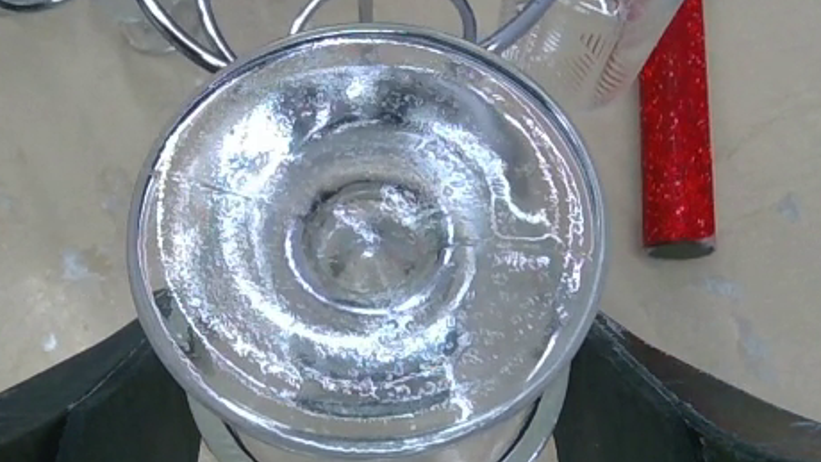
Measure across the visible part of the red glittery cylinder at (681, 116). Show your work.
Actual span ~ 3.8 cm
Endpoints: (642, 118), (709, 116)
Span in pixels = sqrt((709 - 642)**2 + (118 - 116)**2) = 67 px
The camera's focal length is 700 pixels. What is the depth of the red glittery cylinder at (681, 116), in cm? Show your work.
Distance from the camera = focal length * actual span / span in pixels = 700 * 3.8 / 67 = 39.7 cm
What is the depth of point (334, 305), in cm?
8.2
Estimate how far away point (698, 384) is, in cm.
9.2
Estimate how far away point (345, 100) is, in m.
0.090
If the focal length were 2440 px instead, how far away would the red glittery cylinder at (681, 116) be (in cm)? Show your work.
Distance from the camera = focal length * actual span / span in pixels = 2440 * 3.8 / 67 = 138.4 cm
